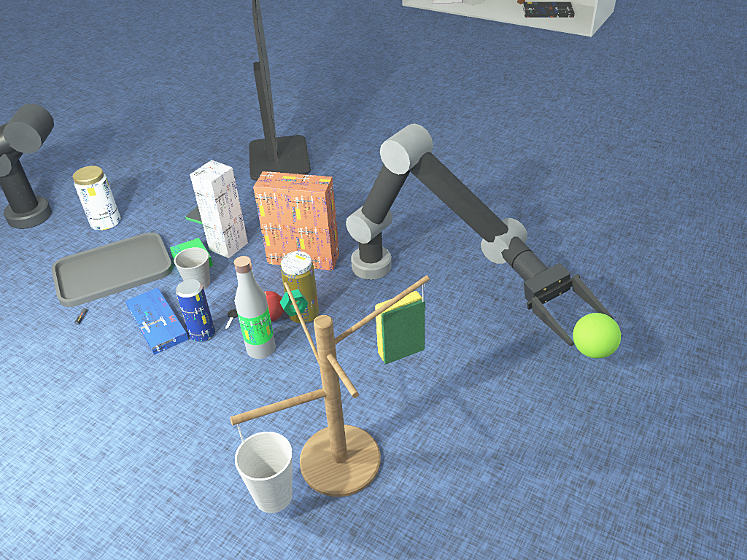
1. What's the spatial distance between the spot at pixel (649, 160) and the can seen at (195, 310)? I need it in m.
approx. 1.29 meters
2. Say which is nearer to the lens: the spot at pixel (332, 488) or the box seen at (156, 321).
the spot at pixel (332, 488)
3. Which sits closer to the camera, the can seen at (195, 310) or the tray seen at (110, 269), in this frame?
the can
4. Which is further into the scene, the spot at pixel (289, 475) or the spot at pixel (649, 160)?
the spot at pixel (649, 160)
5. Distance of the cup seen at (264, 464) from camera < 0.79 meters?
no
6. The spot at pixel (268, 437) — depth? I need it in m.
approx. 1.02 meters
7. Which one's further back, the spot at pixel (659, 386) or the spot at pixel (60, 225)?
the spot at pixel (60, 225)
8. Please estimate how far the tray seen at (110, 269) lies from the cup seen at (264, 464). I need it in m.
approx. 0.75 meters
